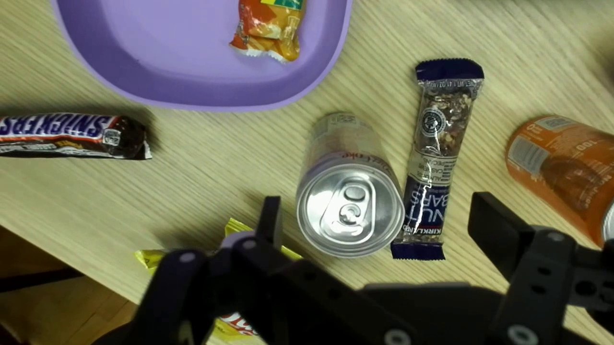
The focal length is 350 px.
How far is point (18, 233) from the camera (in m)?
0.314
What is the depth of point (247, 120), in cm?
26.8
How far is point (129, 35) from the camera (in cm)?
24.6
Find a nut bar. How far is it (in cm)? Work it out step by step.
Pixel: (436, 158)
Edge pixels: (423, 260), (451, 58)
Size in the image = sqrt((451 - 423)^2 + (260 - 58)^2) = 204 px
Physical size: about 15.8 cm
Distance from the camera = focal length * physical size / size in the image = 350 * 15.8 / 204 = 27.1 cm
